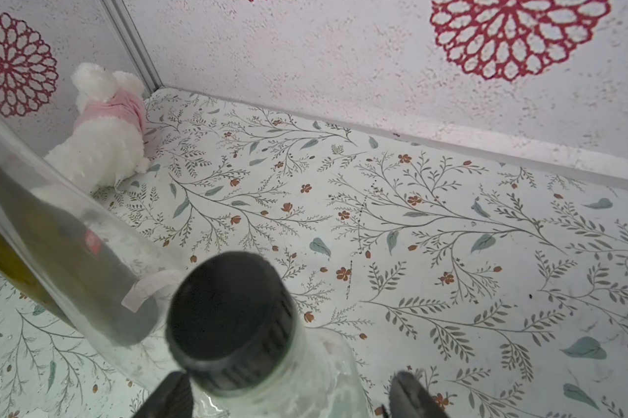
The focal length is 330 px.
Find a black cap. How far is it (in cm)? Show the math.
Pixel: (230, 324)
Edge pixels: (188, 275), (274, 367)
Apparent span = √((274 - 188)² + (367 - 275)²) = 126 px
Real span ≈ 2.9 cm
Distance = focal length × real span / apparent span = 330 × 2.9 / 126 = 7.6 cm
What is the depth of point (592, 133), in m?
0.405
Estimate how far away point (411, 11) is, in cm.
43.2
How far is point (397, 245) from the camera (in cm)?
39.4
